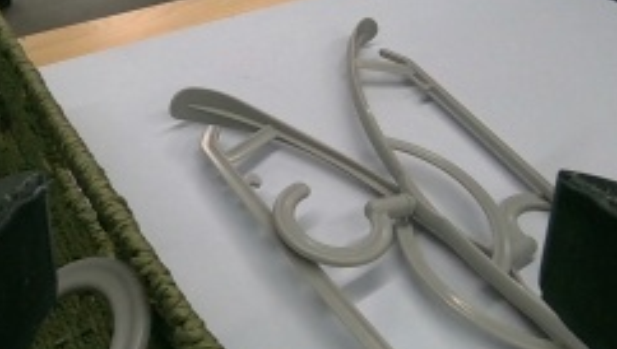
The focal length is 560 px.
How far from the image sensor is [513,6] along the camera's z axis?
60.6 cm

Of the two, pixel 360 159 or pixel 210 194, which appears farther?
pixel 360 159

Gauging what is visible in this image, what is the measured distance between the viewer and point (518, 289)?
0.298 m

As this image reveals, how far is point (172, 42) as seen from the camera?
0.471 metres

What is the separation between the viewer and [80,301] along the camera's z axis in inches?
10.23

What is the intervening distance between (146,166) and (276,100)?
121 millimetres

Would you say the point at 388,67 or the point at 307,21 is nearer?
the point at 388,67

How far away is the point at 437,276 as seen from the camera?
0.311m

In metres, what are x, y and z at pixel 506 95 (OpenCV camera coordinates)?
(0.157, -0.064, 0.466)

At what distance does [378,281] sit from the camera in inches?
11.96

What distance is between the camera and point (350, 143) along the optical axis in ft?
1.286

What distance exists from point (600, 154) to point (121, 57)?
14.62 inches

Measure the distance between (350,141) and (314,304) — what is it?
144 mm

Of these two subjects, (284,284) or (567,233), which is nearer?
(567,233)

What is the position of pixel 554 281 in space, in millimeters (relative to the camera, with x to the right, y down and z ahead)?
(41, 18, 100)

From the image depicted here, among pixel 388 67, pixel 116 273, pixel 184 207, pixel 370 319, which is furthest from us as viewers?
pixel 388 67

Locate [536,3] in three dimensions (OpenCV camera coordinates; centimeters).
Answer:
(24.0, -18.2, 61.5)

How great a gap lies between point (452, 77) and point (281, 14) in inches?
6.79

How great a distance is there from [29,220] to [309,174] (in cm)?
28.5

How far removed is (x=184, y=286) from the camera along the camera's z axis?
28.3 centimetres

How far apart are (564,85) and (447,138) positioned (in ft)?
0.485

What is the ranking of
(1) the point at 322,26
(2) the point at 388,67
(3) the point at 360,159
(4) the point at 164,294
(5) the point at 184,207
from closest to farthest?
(4) the point at 164,294
(5) the point at 184,207
(3) the point at 360,159
(2) the point at 388,67
(1) the point at 322,26

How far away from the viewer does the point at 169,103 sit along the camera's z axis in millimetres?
402
